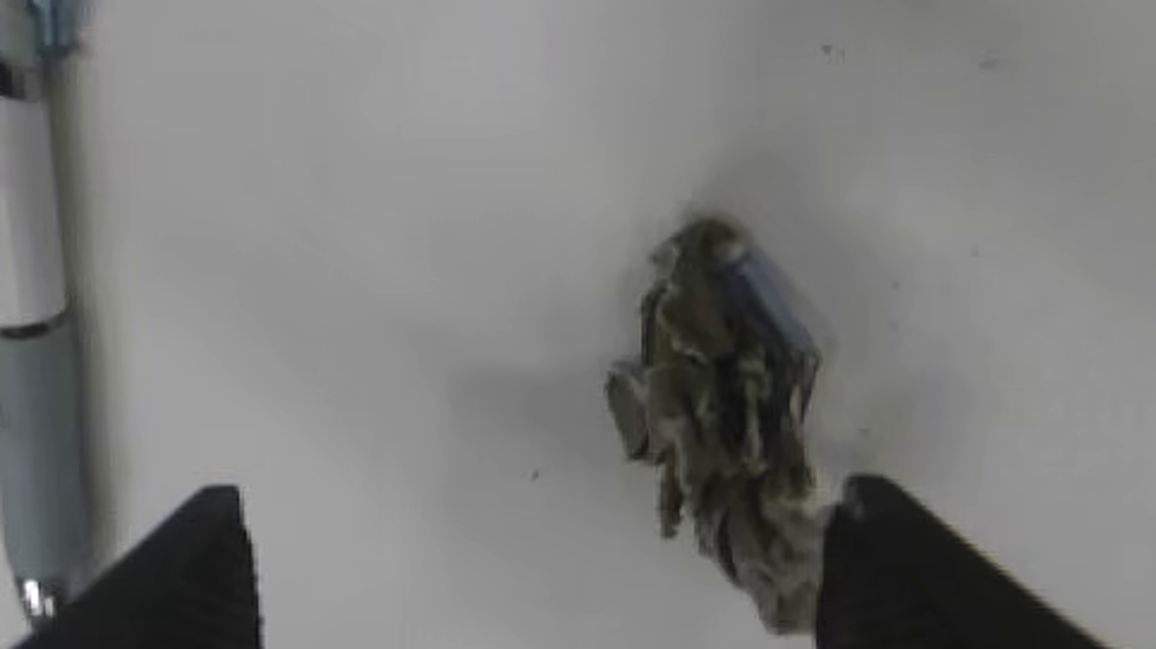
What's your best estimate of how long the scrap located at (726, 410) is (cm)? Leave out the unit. 4.4
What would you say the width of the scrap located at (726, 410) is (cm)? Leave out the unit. 2.5
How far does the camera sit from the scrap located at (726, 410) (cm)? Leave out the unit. 14.3
